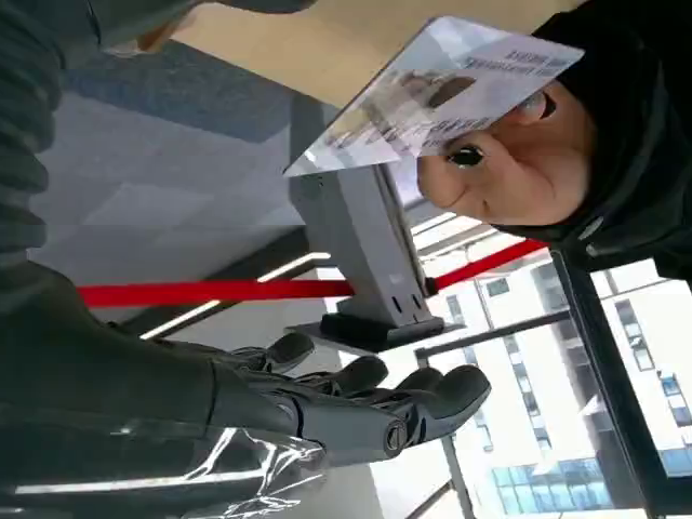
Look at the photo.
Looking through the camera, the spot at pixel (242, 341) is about 3.76 meters away.
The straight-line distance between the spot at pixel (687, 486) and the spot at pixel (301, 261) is 2.77 meters.
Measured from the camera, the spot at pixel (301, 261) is 3.39 meters away.
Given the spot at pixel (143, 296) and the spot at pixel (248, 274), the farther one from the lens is the spot at pixel (248, 274).
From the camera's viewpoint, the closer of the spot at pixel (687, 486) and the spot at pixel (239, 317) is the spot at pixel (687, 486).
